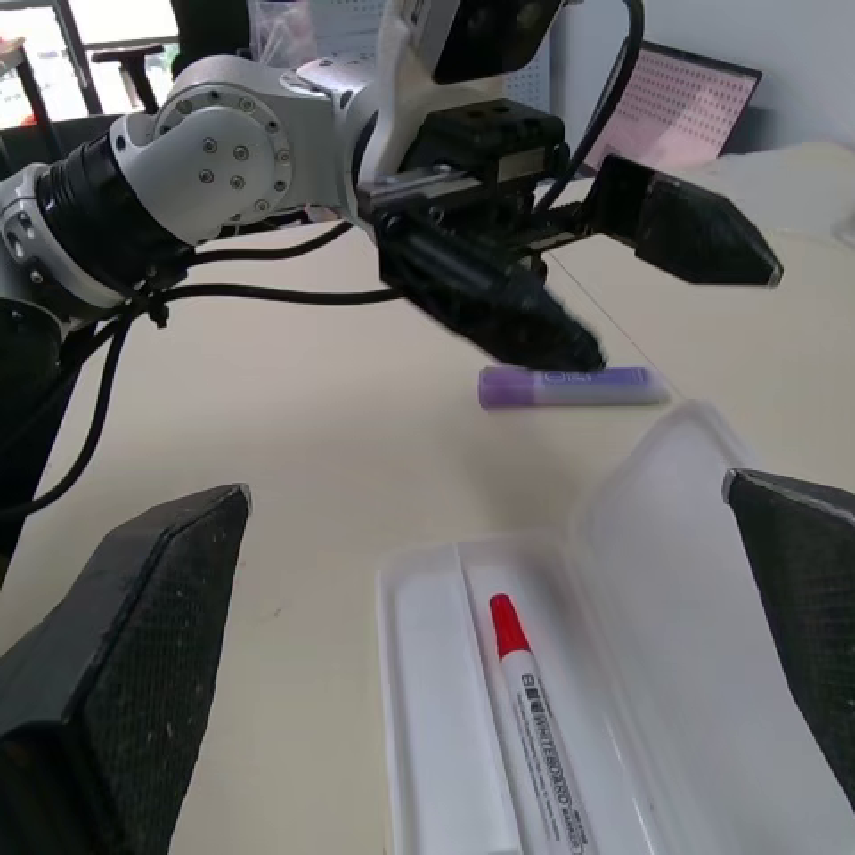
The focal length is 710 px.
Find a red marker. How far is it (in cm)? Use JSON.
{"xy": [560, 802], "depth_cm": 24.0}
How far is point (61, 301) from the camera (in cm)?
28.6
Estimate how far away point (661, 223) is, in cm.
23.9
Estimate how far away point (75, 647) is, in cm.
6.1
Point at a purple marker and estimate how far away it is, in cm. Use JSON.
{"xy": [504, 387], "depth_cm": 44.1}
